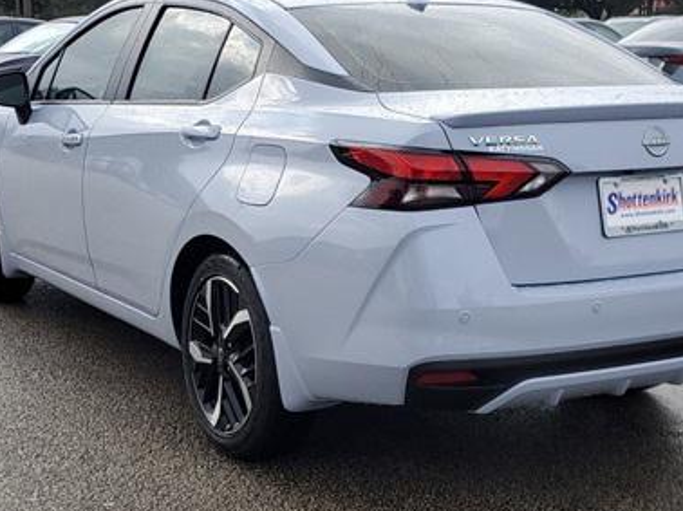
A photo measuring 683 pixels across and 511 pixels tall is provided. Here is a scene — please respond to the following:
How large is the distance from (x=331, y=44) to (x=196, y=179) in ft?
2.07

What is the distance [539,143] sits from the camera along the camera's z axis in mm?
3158

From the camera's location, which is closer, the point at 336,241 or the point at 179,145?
the point at 336,241

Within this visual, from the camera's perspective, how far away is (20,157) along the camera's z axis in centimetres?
534

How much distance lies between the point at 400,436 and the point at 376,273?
1155 millimetres

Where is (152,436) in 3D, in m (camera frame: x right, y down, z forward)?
(-0.66, 0.63, 4.14)

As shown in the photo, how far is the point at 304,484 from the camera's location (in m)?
3.69

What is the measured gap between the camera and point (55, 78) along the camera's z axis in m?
5.29

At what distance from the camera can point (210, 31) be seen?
4.26 metres

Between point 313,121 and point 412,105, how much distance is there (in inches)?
12.5

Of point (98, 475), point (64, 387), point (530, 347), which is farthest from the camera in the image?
point (64, 387)

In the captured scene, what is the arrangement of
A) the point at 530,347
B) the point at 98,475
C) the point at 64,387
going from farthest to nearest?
1. the point at 64,387
2. the point at 98,475
3. the point at 530,347

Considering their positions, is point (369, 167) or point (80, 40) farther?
point (80, 40)

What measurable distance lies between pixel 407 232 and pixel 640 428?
63.0 inches

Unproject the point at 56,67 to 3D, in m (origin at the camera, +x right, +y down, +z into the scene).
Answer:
(-1.28, -0.85, 5.31)

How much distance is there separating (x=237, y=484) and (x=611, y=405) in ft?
5.14

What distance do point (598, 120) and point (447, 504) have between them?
1.24 metres

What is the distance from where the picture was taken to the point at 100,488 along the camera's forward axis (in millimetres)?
3672

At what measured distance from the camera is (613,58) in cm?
419

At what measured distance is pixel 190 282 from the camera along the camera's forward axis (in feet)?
13.1

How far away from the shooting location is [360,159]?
3.20m

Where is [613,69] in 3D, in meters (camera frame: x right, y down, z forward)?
(0.95, -0.65, 4.03)

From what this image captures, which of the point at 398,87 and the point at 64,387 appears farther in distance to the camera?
the point at 64,387
